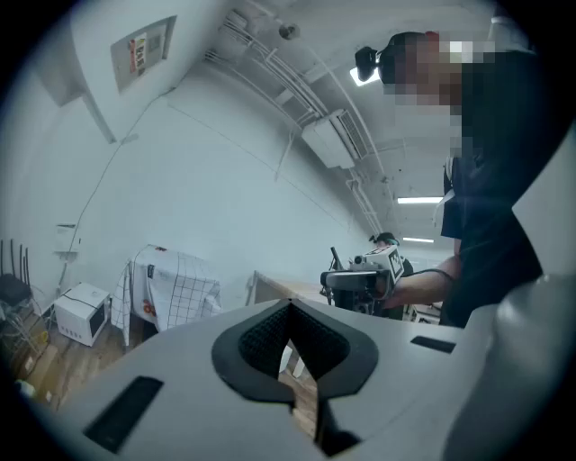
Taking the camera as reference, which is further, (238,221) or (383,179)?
(383,179)

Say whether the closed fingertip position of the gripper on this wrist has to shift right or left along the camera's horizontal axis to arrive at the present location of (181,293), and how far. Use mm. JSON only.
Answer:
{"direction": "left", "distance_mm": 698}

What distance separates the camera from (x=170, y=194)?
3.448ft

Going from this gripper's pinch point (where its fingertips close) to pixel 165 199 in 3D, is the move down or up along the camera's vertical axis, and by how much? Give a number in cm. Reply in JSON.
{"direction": "up", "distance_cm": 35.8}

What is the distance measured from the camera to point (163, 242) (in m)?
1.039

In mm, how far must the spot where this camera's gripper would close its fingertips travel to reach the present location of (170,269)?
934

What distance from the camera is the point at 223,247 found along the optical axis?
1452 mm

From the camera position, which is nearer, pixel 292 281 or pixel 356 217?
pixel 292 281

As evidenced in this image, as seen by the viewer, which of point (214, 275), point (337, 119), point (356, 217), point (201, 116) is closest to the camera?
point (214, 275)

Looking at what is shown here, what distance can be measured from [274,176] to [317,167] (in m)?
1.041

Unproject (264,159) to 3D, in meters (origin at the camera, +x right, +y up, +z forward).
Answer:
(-0.315, 0.954, 1.675)

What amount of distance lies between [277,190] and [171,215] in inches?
52.47

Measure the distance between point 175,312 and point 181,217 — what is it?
886 mm

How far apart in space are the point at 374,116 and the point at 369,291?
2529 mm

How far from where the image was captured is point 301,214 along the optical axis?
7.266 ft

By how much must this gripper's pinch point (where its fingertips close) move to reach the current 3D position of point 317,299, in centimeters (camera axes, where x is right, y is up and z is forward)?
(24.9, -54.2, 98.6)

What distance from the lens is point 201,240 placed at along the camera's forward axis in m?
1.287

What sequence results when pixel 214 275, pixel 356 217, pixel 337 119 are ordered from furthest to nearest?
1. pixel 356 217
2. pixel 337 119
3. pixel 214 275

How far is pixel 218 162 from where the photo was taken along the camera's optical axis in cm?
131.5

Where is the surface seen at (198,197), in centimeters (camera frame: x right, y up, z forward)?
(-92.1, 34.7, 123.4)

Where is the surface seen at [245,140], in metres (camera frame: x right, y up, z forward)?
(-0.531, 1.130, 1.474)

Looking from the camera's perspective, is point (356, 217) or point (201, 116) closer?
point (201, 116)

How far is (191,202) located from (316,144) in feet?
6.290

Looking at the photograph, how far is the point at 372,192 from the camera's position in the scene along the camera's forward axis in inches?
136.55

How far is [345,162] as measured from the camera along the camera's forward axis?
205.2 cm

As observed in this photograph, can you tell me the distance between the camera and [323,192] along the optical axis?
2.568 metres

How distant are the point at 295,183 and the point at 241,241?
48.03 inches
